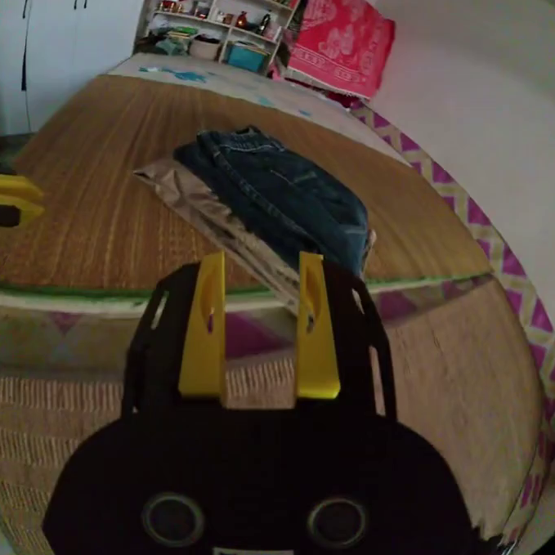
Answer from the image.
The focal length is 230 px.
From this vantage point, how far off is the spot at [440, 114], in m?
Answer: 1.159
What distance is the spot at [383, 122] from the camera at, in m?
Answer: 1.545
Which is the more faraway one, the spot at [340, 127] or the spot at [141, 289]?
Answer: spot at [340, 127]
What's the depth to the spot at [436, 427], in m?
Answer: 0.357
At what distance from the camera does the spot at [191, 53] appear, in m?
Answer: 1.226
2m — is the spot at [471, 198] closer than that to the camera?
Answer: yes
